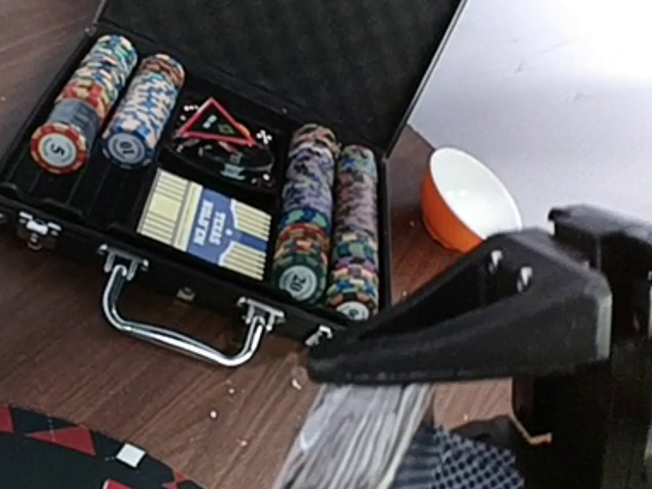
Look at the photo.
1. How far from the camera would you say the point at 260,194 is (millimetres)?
Its depth is about 442 millimetres.
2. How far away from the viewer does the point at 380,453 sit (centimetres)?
About 11.0 centimetres.
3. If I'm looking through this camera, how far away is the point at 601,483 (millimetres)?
I'd say 135 millimetres.
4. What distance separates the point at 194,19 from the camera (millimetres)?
That's 463 millimetres.
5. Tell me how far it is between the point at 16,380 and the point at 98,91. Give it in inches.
Roughly 8.5 inches.
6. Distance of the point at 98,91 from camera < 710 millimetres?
yep
